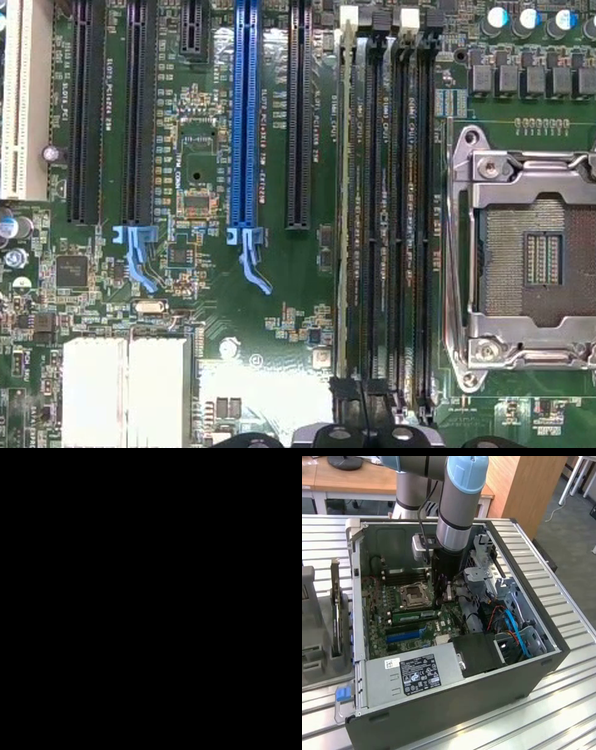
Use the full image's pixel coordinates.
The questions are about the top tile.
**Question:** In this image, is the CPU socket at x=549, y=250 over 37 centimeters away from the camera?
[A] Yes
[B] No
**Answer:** B

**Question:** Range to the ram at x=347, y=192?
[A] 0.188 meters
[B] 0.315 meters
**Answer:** A

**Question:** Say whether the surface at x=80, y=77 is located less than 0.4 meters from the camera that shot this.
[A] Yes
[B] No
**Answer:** A

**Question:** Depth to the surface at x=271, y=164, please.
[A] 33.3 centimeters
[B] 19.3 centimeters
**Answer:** B

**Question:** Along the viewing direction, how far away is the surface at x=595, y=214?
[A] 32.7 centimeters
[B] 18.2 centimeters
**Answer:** B

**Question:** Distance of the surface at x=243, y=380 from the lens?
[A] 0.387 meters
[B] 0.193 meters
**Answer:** B

